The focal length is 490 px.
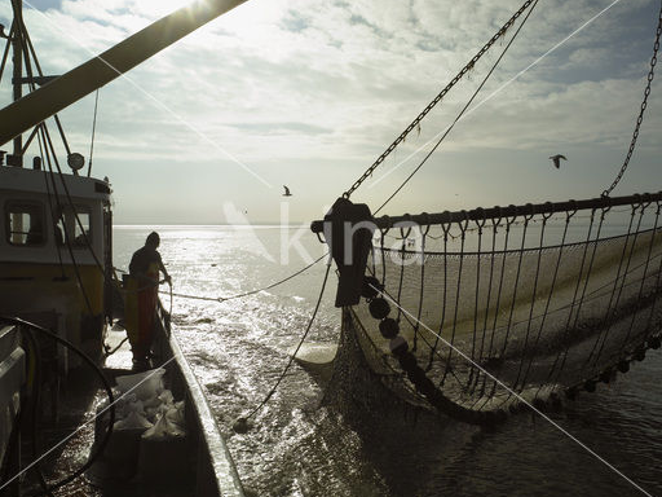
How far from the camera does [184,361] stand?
5.96 metres

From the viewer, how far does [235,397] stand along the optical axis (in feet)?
37.3

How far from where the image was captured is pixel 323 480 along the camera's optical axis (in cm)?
730

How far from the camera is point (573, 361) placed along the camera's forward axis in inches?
344

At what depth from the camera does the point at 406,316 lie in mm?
7529

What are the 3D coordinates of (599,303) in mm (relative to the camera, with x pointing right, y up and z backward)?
(4625, -945, -8605)

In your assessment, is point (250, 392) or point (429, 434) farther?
point (250, 392)

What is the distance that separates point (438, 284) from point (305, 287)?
32.7 metres

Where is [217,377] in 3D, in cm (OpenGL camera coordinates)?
(-300, -340, -1304)

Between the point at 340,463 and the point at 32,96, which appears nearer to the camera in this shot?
the point at 32,96

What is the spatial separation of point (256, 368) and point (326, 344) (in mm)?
3334

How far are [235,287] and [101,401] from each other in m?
35.5

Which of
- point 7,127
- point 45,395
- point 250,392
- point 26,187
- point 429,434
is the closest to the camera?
point 7,127

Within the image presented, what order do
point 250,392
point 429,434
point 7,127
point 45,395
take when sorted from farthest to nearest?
point 250,392 → point 429,434 → point 45,395 → point 7,127

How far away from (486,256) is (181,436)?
5.26 metres

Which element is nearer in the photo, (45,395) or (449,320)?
(45,395)

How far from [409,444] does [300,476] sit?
2.22 metres

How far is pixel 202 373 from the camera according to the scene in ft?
43.9

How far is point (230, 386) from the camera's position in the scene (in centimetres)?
1226

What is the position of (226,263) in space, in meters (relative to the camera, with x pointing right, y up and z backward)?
(-15.63, -2.22, -73.45)

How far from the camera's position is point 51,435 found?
5.71 m

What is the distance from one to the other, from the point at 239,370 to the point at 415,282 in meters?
7.91

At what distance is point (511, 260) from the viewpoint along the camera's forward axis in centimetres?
801
